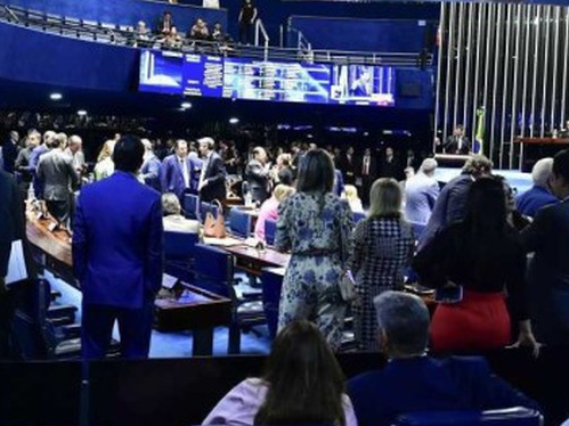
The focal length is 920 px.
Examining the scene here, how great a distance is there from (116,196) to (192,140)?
74.1ft

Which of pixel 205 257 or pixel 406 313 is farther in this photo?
pixel 205 257

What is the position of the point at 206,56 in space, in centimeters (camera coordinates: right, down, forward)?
(-183, -371, 2153)

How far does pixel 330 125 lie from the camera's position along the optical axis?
91.0 feet

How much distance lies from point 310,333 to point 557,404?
1894 millimetres

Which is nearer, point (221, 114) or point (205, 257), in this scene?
point (205, 257)

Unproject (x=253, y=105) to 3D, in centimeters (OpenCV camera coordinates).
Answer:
(-81, -283, 2401)

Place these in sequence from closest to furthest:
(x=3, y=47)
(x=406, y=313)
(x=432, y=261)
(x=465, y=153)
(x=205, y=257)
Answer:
(x=406, y=313) → (x=432, y=261) → (x=205, y=257) → (x=3, y=47) → (x=465, y=153)

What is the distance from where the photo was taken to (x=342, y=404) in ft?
9.06

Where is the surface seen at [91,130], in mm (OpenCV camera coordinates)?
(-5548, -2383, 26325)

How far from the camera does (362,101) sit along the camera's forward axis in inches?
913

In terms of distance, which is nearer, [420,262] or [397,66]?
[420,262]

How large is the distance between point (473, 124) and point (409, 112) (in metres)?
1.90

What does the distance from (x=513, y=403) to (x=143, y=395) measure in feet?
4.83

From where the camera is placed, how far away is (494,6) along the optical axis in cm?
2442

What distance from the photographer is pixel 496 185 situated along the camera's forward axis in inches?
158

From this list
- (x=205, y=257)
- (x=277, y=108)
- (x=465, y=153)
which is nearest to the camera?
(x=205, y=257)

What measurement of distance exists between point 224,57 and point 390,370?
1924 centimetres

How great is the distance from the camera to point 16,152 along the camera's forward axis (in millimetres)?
18271

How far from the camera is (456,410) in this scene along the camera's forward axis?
2778 millimetres

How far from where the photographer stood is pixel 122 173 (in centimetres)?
465

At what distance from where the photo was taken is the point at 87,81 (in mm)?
19153

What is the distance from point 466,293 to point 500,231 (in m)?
0.31
